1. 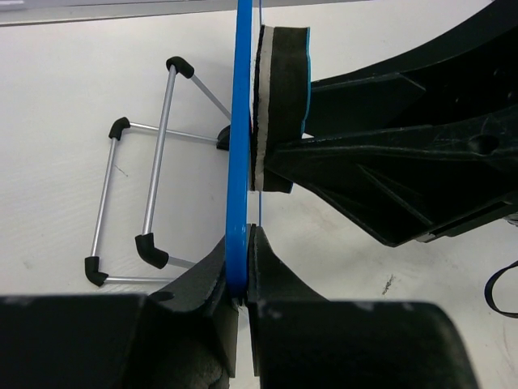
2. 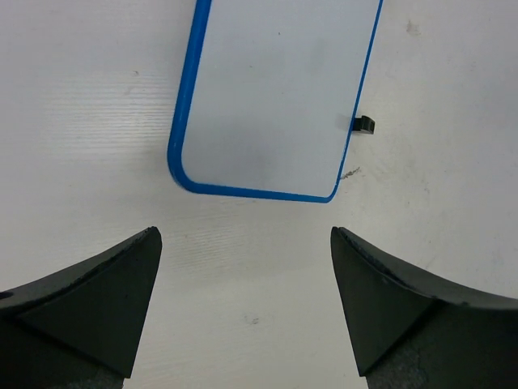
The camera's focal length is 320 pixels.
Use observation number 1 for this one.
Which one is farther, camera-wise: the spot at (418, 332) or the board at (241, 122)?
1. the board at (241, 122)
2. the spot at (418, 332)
1. the board at (241, 122)
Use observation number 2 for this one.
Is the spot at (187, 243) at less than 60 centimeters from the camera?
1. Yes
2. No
1. Yes
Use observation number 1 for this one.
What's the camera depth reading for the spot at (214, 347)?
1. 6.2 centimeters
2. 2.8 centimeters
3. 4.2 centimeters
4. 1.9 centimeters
1. 6.2 centimeters
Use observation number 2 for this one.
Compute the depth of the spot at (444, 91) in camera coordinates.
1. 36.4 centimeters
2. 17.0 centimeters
1. 36.4 centimeters
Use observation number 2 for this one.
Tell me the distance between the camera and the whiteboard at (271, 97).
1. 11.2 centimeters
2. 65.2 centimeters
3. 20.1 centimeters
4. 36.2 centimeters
3. 20.1 centimeters
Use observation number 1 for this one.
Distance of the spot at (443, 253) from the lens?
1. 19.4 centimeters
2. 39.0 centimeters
2. 39.0 centimeters
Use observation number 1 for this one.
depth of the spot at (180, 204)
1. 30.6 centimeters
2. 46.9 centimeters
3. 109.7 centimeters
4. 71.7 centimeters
1. 30.6 centimeters
